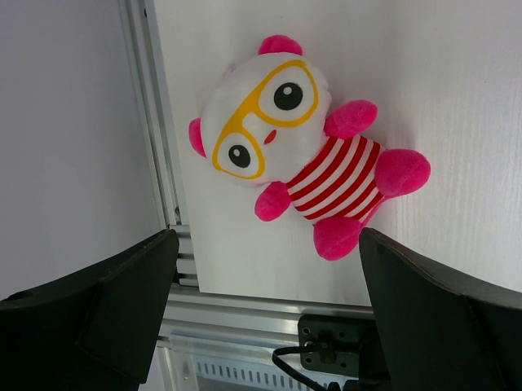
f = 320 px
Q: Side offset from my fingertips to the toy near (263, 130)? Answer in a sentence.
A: Laterally, the toy lies away from the gripper tips by 0.3 cm left.
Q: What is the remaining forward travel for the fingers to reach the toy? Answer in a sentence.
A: Along the tool axis, the toy sits beyond the tool tip by 11.1 cm.
